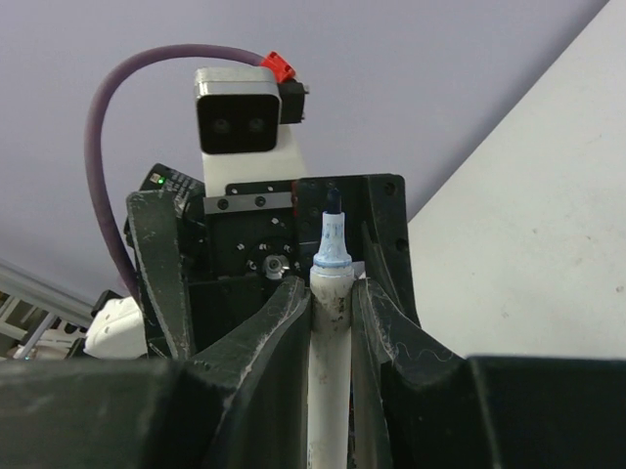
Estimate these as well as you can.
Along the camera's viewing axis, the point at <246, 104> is 218 mm out.
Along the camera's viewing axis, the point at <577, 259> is 465 mm out.
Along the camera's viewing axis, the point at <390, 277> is 212 mm out.
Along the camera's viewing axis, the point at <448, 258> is 629 mm out.
